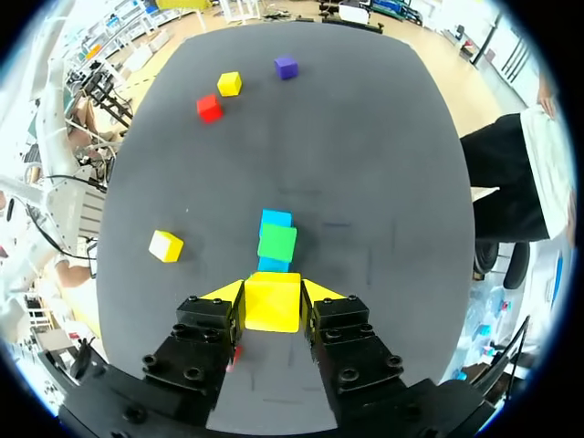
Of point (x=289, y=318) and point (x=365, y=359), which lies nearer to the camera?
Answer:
point (x=365, y=359)
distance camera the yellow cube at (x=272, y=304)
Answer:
9.5 cm
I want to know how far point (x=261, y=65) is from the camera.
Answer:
28.9 cm
